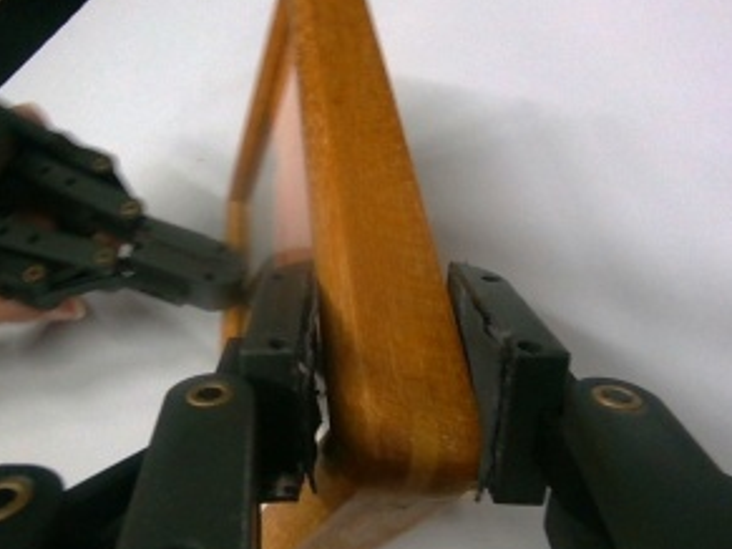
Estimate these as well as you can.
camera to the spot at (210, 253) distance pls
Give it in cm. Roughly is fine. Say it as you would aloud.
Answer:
twenty centimetres
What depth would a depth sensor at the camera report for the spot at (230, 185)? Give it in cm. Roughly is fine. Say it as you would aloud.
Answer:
twenty-nine centimetres
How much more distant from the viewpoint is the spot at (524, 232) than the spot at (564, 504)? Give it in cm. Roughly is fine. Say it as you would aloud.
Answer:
thirteen centimetres
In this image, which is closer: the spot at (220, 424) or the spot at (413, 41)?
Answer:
the spot at (220, 424)
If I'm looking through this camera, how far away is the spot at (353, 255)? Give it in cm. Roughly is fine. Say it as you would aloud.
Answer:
ten centimetres
